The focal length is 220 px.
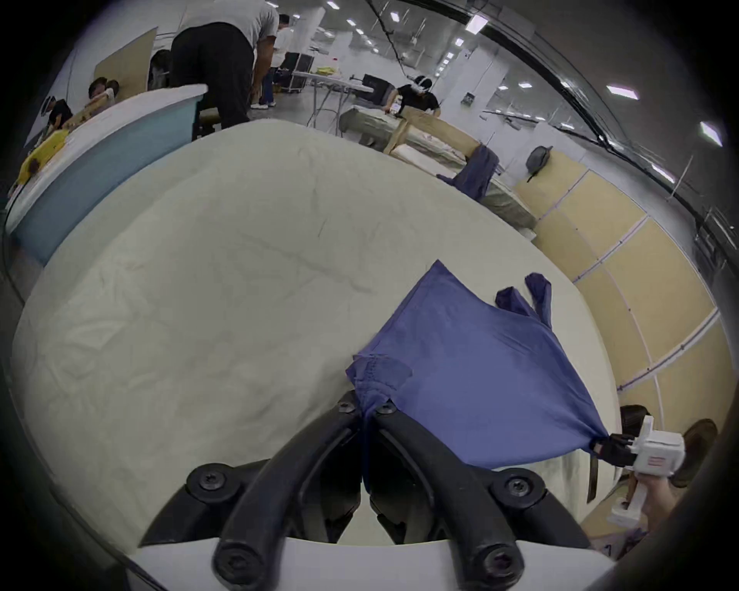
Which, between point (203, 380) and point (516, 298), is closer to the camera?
point (203, 380)

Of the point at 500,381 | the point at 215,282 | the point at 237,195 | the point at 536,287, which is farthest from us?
the point at 536,287

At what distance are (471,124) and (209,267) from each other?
6914mm

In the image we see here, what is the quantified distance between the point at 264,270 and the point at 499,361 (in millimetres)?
367

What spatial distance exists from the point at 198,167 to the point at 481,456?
2.364ft

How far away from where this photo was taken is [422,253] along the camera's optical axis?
0.42m

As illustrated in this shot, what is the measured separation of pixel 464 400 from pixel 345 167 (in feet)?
1.94

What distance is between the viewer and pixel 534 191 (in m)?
2.11

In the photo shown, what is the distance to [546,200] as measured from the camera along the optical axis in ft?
6.16

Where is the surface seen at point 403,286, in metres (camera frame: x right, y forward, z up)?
(0.054, 0.347, 0.017)

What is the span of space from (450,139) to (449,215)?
49.0 centimetres

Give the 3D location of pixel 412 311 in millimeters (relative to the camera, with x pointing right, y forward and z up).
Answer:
(59, 303, -21)

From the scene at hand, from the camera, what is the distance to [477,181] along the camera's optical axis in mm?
873

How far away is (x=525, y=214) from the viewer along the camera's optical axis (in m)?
1.65

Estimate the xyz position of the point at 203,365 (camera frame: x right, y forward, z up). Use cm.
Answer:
(-17.2, 17.7, -7.1)

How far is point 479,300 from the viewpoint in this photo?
0.39 meters

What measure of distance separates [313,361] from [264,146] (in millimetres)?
591

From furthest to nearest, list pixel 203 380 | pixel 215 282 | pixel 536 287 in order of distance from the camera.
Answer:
pixel 536 287, pixel 215 282, pixel 203 380

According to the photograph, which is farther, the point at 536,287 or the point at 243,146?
the point at 536,287

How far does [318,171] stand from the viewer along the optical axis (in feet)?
1.54

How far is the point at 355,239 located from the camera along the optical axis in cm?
36.8

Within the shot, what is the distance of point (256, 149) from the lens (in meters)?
0.45

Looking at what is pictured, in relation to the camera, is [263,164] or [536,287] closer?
[263,164]
